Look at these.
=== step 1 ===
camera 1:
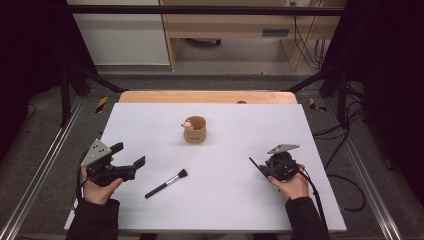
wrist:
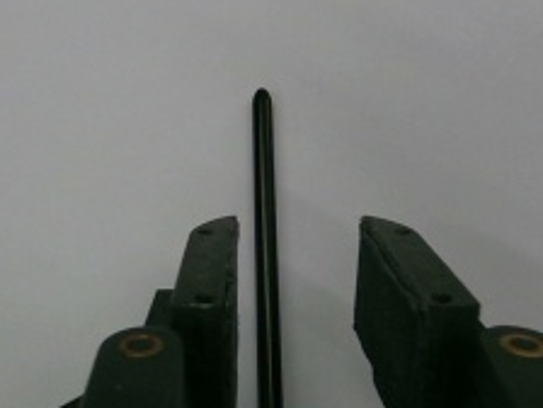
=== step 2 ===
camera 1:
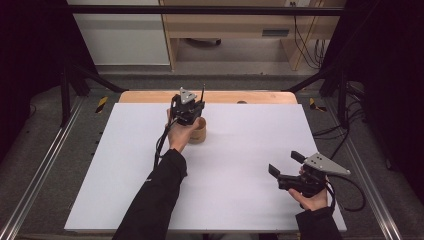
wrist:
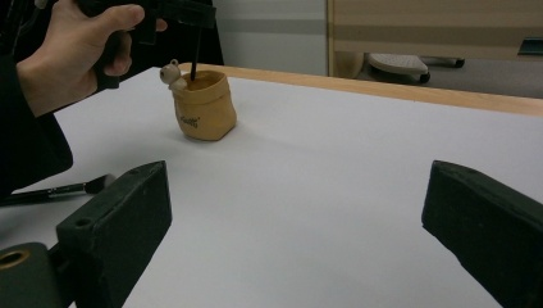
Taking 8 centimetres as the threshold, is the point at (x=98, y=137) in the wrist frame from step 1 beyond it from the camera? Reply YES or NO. YES.
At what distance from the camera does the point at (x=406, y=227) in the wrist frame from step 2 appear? Along the camera's viewing axis, the point at (x=406, y=227) in the wrist frame from step 2 is 23.8 centimetres out.
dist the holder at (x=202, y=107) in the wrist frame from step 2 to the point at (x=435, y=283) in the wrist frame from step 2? The vector from the holder at (x=202, y=107) in the wrist frame from step 2 to the point at (x=435, y=283) in the wrist frame from step 2 has a length of 29.8 centimetres.
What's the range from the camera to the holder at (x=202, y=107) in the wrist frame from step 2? The camera is separated from the holder at (x=202, y=107) in the wrist frame from step 2 by 35.4 centimetres.
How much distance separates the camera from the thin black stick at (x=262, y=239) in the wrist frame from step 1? Measured from the camera, the thin black stick at (x=262, y=239) in the wrist frame from step 1 is 13.7 centimetres away.
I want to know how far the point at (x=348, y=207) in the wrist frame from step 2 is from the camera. Along the camera's viewing axis, the point at (x=348, y=207) in the wrist frame from step 2 is 26.4 centimetres out.
